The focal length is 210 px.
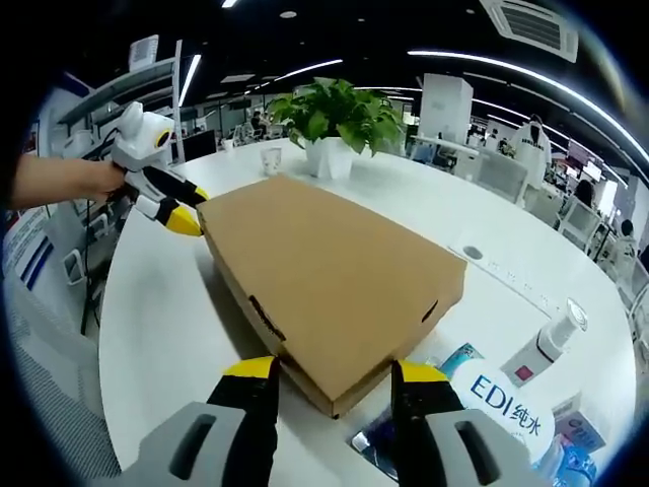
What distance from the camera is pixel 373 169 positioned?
2.328 ft

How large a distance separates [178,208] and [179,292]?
0.383ft

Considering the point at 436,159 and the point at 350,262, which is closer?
the point at 350,262

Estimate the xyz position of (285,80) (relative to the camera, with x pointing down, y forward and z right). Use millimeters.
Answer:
(-5362, 4571, -1465)

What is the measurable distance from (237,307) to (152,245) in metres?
0.298

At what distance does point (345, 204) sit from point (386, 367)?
16.7 centimetres

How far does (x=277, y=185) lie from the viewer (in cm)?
27.0

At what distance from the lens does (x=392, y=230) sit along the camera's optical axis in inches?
7.22

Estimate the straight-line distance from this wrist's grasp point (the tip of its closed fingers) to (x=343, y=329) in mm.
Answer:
30

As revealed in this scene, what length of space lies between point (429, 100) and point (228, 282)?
18.573 ft

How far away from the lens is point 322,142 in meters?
0.515

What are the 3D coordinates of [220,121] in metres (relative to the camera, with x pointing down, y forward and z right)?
(-4.110, 4.653, -3.354)

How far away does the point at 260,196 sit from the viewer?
242 mm

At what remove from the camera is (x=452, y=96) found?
324.3 cm

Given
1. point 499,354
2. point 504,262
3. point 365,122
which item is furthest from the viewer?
point 365,122

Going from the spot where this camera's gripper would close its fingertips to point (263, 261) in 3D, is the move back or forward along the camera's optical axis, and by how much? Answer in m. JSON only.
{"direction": "forward", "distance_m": 0.020}

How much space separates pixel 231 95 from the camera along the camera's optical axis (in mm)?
4575

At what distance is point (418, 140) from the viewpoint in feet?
10.851

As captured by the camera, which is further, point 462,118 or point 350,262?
point 462,118

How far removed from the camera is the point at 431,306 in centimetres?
11.8

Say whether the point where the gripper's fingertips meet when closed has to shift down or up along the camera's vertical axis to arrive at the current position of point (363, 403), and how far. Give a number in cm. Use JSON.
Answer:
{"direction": "down", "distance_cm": 6.5}

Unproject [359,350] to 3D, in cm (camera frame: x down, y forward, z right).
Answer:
(4.3, 9.7, 1.2)

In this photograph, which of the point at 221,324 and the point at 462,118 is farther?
the point at 462,118

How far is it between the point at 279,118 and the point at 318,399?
64.1 cm

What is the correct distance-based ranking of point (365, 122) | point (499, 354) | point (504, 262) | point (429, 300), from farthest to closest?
1. point (365, 122)
2. point (504, 262)
3. point (499, 354)
4. point (429, 300)

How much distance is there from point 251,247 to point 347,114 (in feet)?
1.567

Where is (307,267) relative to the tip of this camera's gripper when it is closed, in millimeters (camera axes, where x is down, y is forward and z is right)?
(-51, 16, -29)
